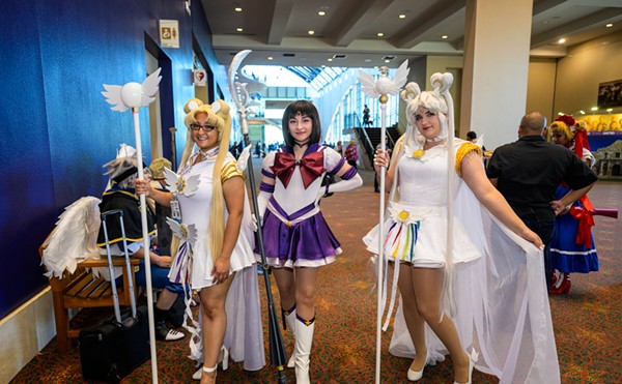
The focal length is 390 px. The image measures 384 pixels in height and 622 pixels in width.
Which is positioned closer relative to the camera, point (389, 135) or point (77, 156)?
point (77, 156)

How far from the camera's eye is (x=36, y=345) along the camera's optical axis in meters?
2.47

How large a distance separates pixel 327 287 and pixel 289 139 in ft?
6.40

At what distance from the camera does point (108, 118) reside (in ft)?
12.1

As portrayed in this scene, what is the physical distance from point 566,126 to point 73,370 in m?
4.02

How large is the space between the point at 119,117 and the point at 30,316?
222cm

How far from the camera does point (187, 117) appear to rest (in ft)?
6.41

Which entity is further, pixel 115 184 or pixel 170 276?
pixel 115 184

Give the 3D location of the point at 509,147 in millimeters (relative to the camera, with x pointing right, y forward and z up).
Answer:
(1526, 3020, 343)

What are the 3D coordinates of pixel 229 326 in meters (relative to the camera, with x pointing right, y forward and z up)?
(-0.47, 2.28, -0.78)

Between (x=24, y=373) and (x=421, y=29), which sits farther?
(x=421, y=29)

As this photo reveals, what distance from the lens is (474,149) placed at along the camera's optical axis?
196 cm

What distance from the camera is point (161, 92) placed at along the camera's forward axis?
637 cm

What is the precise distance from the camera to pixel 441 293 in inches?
78.0

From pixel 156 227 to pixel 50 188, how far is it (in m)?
0.76

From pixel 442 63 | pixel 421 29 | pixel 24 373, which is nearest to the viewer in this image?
pixel 24 373

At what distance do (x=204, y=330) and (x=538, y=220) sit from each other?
247cm

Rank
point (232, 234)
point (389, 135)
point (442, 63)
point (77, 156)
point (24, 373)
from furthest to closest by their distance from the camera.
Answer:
point (389, 135) > point (442, 63) > point (77, 156) > point (24, 373) > point (232, 234)

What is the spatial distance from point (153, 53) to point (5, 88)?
3912 mm

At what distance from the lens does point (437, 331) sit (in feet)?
6.66

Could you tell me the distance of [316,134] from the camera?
2158 millimetres

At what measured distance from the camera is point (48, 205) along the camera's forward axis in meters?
2.62

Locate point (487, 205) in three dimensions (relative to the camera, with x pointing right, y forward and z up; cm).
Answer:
(86, 191, -7)
